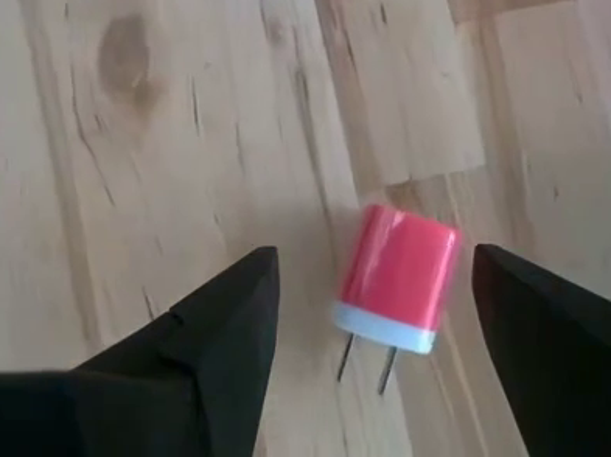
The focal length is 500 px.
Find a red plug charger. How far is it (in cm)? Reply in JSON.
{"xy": [398, 279], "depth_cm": 14.6}
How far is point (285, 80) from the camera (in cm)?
16.8
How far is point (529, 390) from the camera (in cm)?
8.3
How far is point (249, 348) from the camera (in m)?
0.08
